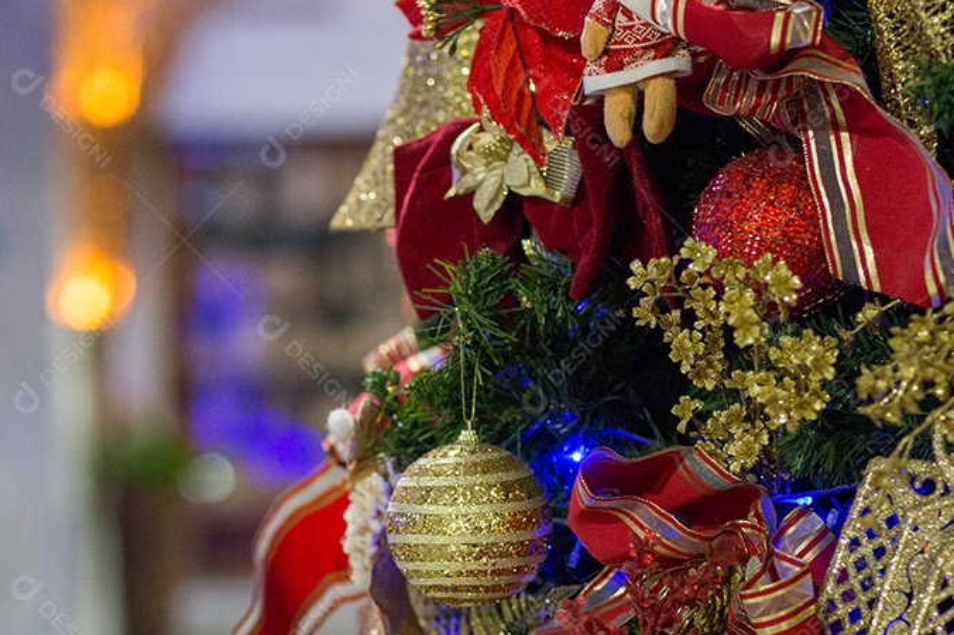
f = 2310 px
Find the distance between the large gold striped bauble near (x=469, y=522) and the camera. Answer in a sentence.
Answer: Its depth is about 117.2 centimeters.
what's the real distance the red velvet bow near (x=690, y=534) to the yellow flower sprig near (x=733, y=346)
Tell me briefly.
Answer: About 10.8 centimeters apart.
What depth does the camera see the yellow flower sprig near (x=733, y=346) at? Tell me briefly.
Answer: About 120.5 centimeters.
